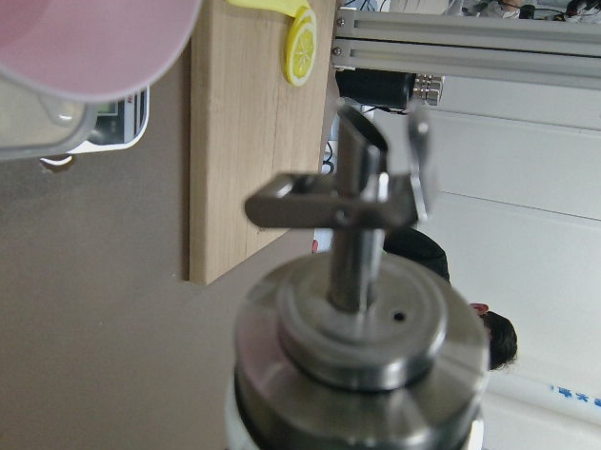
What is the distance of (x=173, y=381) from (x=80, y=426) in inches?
3.88

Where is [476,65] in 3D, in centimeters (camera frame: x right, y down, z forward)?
(19.4, -17.6, 48.4)

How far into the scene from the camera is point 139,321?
0.314m

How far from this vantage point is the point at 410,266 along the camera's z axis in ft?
0.592

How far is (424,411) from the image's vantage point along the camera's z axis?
0.138 m

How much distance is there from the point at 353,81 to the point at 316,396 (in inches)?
24.02

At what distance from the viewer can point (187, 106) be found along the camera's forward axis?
1.019ft

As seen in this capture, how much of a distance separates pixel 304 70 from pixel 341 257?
0.316m

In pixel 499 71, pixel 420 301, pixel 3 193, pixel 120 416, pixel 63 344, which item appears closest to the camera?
pixel 420 301

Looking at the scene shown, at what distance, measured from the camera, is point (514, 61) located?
1.538ft

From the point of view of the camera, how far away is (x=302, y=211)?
0.501 ft

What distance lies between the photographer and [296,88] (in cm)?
43.5

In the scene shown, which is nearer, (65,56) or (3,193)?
(65,56)

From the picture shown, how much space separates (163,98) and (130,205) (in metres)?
0.073

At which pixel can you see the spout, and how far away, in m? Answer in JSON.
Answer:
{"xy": [361, 202], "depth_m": 0.141}

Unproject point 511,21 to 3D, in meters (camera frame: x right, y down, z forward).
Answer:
(0.222, -0.214, 0.460)

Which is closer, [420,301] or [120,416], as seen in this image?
[420,301]

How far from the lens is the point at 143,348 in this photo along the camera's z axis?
0.324 metres
